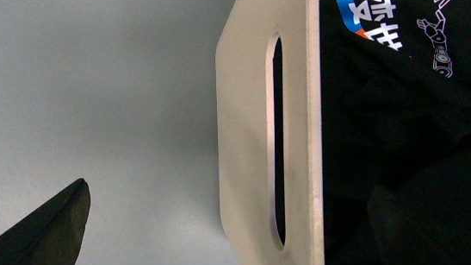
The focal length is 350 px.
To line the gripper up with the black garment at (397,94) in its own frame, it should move 15.4 cm right and 4.3 cm down.
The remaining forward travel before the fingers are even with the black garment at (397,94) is 17.4 cm.
